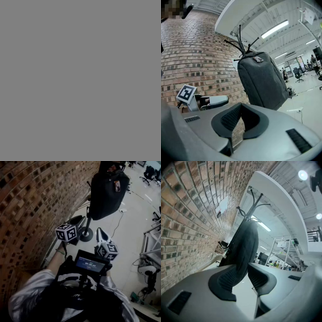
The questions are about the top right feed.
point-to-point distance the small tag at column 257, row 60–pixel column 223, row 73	57.2 centimetres
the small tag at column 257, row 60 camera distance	27.2 centimetres
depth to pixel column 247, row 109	8.1 centimetres
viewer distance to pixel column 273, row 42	195.4 centimetres
